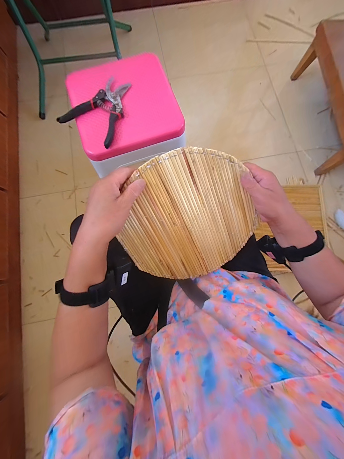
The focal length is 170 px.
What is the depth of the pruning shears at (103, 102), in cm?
41.8
